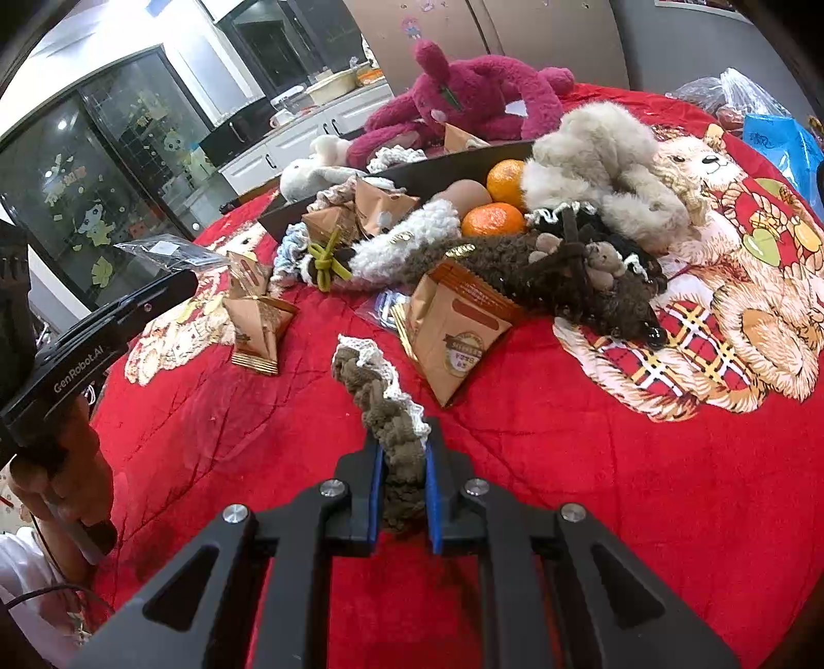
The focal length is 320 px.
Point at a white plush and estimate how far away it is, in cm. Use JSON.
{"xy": [596, 159], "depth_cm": 11.4}
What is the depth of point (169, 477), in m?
0.183
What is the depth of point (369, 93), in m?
1.215
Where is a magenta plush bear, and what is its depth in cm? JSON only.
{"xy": [464, 93], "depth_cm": 22.8}
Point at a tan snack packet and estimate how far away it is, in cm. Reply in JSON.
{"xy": [456, 317], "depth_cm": 12.1}
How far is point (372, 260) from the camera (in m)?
0.180
